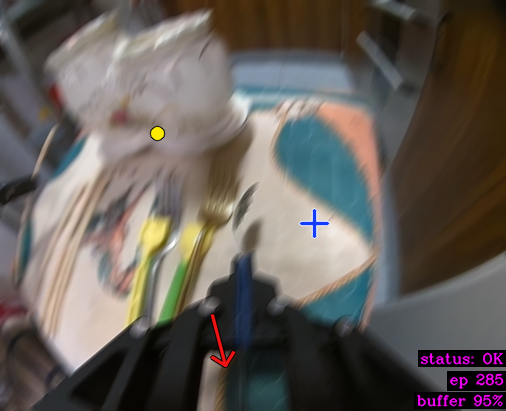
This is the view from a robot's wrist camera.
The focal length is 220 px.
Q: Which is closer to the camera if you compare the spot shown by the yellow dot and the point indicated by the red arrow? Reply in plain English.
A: The point indicated by the red arrow is closer to the camera.
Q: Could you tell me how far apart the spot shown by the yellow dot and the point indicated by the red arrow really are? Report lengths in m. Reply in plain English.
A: Roughly 0.190 m in a straight line.
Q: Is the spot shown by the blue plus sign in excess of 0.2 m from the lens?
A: no
